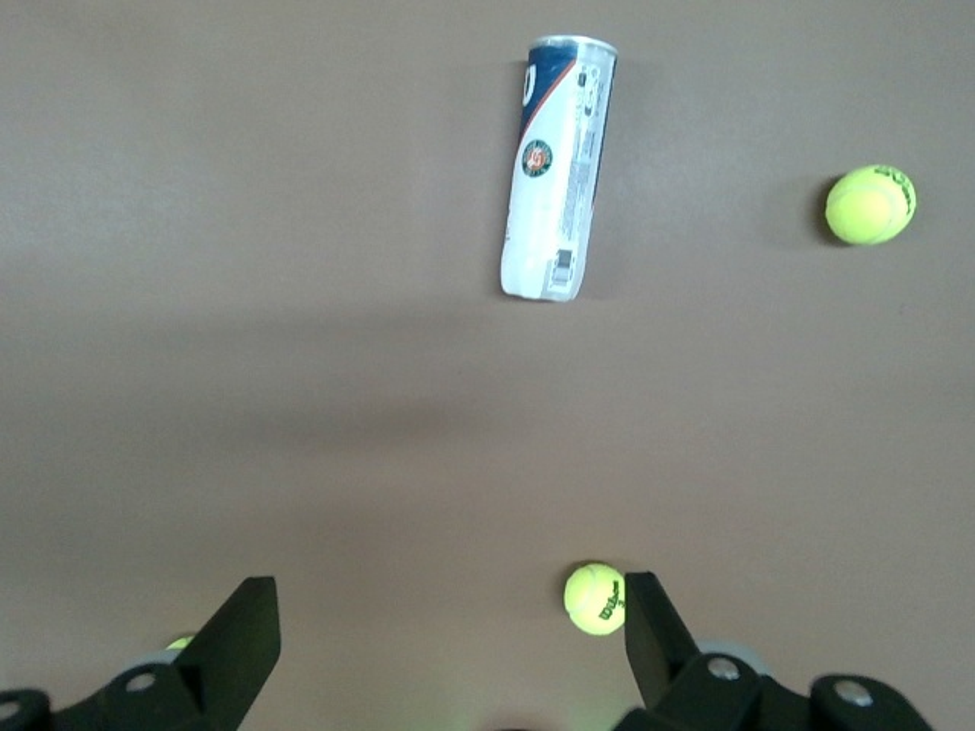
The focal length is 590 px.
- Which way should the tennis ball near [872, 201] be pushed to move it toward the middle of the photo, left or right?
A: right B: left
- B
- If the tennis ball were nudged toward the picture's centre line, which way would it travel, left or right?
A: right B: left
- B
